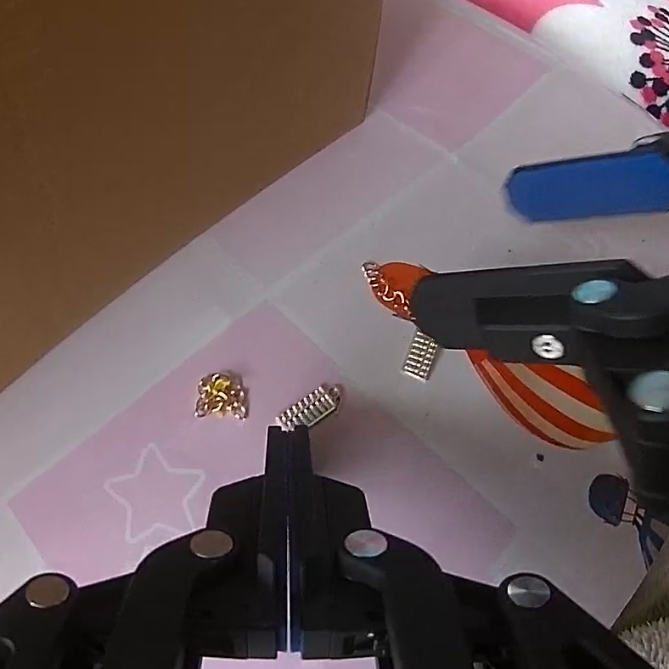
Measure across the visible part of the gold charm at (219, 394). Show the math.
True size ≈ 1.4 cm
Edge pixels: (197, 393), (248, 396)
Apparent size = √((248 - 197)² + (396 - 393)²) = 51 px
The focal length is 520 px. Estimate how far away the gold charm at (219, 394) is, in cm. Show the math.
Depth = focal length · true size / apparent size = 520 · 1.4 / 51 = 14.3 cm
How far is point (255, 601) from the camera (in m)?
0.07
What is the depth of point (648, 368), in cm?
6.2
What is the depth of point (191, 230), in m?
0.16
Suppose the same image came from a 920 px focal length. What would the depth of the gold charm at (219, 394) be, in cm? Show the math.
Depth = focal length · true size / apparent size = 920 · 1.4 / 51 = 25.3 cm
